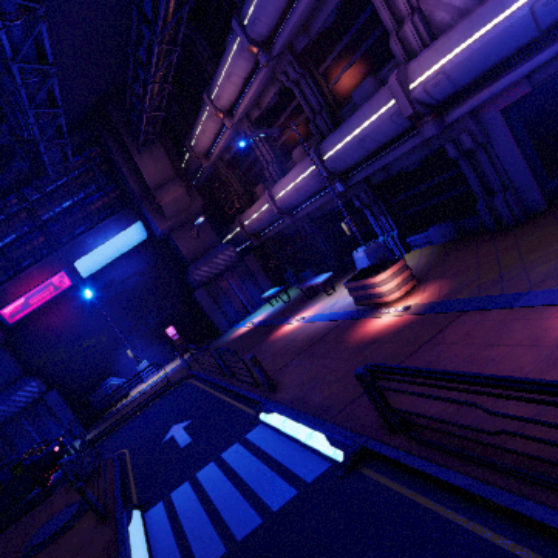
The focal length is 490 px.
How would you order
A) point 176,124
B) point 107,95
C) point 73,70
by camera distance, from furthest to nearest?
point 176,124
point 107,95
point 73,70

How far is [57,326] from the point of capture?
2766 centimetres

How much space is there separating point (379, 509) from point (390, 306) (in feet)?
24.9

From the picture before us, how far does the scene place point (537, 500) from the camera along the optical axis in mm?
4463

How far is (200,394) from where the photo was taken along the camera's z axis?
1752 centimetres

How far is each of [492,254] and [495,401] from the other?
6.54 meters

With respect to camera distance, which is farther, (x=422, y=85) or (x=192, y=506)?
(x=422, y=85)

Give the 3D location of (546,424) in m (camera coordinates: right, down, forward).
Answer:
(2.20, 1.23, 4.12)

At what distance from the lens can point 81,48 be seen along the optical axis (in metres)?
19.6

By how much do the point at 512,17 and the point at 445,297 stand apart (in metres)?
5.49

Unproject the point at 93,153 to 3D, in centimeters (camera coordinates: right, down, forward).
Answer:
(-981, -631, 2665)

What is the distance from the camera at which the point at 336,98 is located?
680 inches

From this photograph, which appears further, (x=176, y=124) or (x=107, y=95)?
(x=176, y=124)

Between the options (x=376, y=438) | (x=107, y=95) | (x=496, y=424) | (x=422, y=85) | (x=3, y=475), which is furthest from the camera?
(x=107, y=95)

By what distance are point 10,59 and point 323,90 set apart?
9.33 m

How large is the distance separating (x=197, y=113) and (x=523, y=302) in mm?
21317

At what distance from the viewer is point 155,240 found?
30.2 m

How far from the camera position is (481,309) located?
30.8ft

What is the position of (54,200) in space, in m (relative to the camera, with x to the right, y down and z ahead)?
(-12.07, -4.02, 26.69)

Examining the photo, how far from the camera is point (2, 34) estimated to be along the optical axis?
37.5ft

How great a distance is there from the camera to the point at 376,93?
46.4ft

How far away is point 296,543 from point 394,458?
1730mm

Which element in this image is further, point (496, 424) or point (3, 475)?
point (3, 475)
